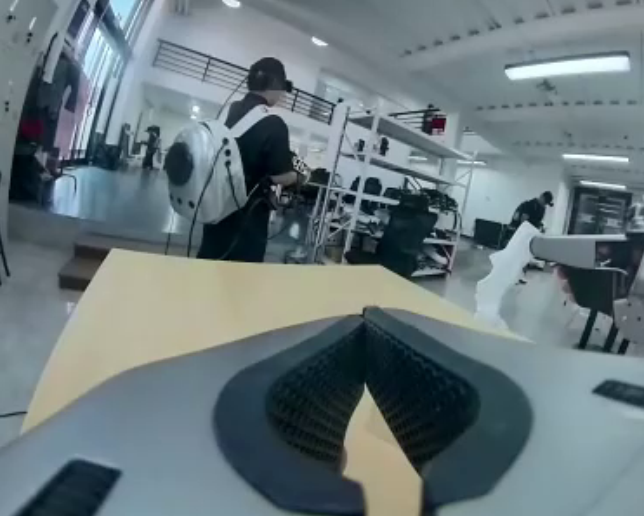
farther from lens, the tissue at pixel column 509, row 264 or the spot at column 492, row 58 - the spot at column 492, row 58
